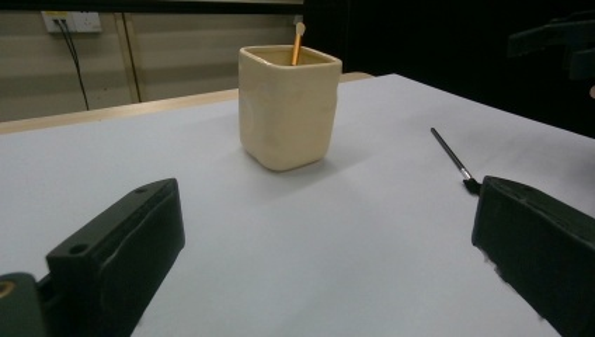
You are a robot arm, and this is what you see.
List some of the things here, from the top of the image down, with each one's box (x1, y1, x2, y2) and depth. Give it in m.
1. white power outlet: [42, 11, 101, 32], 1.107 m
2. orange stick: [290, 22, 306, 66], 0.330 m
3. beige ceramic cup: [239, 45, 342, 171], 0.274 m

